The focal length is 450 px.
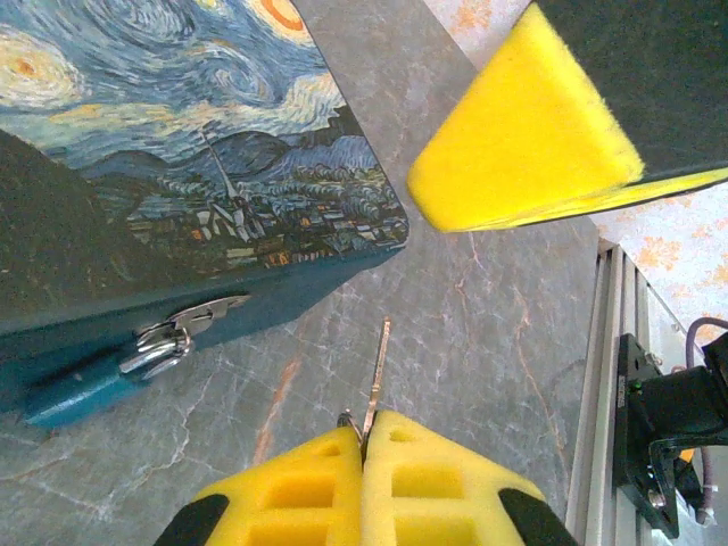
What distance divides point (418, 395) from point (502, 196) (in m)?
0.177

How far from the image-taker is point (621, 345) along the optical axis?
464mm

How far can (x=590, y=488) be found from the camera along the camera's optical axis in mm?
310

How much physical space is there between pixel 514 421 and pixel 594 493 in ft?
0.294

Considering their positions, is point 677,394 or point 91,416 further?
point 677,394

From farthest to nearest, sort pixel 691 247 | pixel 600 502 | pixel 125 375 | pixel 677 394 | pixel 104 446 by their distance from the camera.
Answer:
pixel 691 247 → pixel 677 394 → pixel 600 502 → pixel 104 446 → pixel 125 375

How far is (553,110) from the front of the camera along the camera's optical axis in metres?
0.074

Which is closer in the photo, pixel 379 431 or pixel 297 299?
pixel 379 431

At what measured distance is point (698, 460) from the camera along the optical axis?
43.5cm

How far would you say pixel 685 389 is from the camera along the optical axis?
36.3 cm

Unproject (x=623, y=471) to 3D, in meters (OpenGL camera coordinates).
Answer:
(0.201, -0.149, -0.335)

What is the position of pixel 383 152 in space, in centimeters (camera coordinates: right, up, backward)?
(1.9, 9.1, -33.6)

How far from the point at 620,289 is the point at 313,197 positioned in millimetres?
539

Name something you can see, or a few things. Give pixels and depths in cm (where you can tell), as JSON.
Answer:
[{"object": "grey table", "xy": [489, 330], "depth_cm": 31.6}, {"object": "blue padlock", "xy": [80, 386], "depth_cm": 11.2}, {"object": "thin key", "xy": [378, 362]}, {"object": "painted box", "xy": [172, 137], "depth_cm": 11.7}]

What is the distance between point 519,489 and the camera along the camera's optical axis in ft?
0.208

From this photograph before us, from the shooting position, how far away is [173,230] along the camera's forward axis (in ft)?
0.342

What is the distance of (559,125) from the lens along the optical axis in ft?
0.242

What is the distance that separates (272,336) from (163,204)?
104mm
